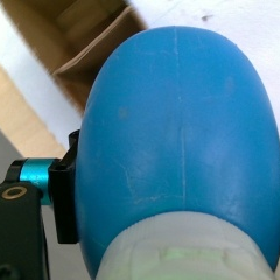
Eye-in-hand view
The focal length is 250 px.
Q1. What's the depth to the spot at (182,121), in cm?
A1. About 6.8 centimeters from the camera.

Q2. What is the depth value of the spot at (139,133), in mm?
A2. 68 millimeters, roughly.

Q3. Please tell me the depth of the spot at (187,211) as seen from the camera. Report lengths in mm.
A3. About 62 millimeters from the camera.

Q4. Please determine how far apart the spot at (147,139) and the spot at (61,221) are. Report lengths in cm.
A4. Roughly 4.3 centimeters.

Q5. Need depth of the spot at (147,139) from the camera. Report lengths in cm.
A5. Looks like 6.7 centimeters.

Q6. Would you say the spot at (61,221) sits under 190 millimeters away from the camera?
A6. Yep.

